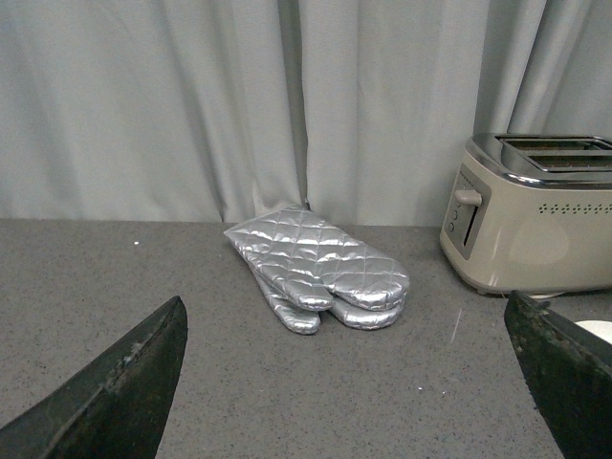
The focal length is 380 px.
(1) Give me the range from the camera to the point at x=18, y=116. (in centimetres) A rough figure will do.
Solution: 58 cm or so.
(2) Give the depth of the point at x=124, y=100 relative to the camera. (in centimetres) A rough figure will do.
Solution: Approximately 57 cm.
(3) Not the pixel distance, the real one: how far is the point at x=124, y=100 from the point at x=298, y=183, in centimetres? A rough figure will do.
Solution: Best guess: 30 cm.
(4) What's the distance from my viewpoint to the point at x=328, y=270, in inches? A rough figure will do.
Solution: About 21 in.
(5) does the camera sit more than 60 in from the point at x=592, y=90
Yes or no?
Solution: no
